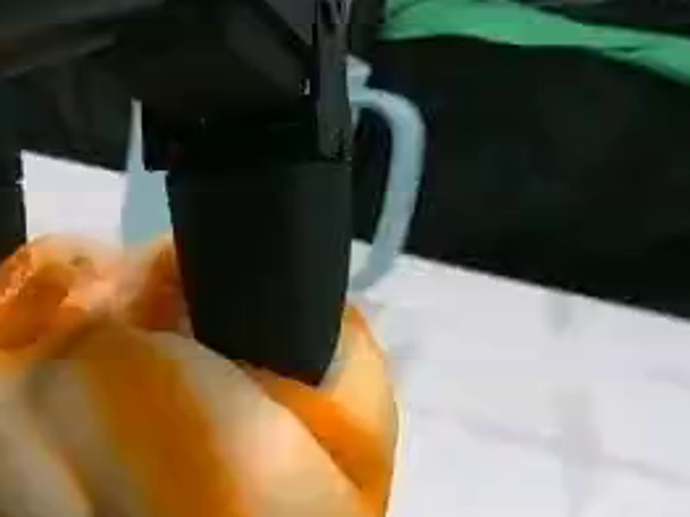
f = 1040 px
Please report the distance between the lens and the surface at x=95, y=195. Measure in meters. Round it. 0.54
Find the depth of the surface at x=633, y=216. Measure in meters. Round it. 0.72
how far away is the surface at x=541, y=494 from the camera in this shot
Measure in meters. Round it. 0.31
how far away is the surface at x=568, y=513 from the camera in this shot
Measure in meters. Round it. 0.30
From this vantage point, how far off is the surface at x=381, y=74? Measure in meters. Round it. 0.70
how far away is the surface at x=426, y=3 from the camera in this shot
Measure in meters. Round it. 0.73
